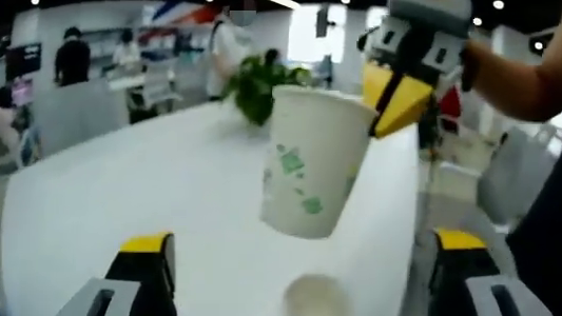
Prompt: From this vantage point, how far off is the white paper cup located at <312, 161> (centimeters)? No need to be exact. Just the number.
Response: 12

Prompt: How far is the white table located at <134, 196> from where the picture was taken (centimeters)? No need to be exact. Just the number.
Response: 45

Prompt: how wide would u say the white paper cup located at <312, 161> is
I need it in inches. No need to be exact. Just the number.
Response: 2

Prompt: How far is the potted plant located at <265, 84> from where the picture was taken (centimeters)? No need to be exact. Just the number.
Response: 74

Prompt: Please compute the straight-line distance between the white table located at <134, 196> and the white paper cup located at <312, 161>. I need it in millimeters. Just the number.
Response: 548

